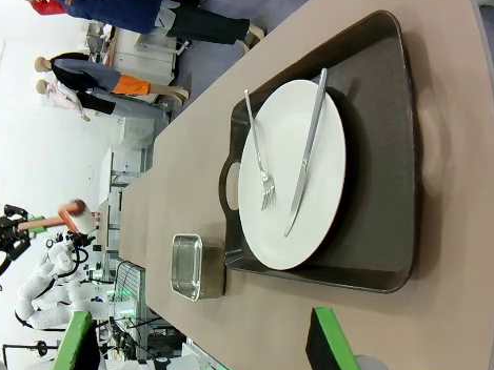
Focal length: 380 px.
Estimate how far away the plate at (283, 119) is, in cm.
51.1
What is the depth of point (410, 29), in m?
0.332
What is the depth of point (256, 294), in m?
0.602
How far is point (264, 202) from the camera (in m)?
0.565
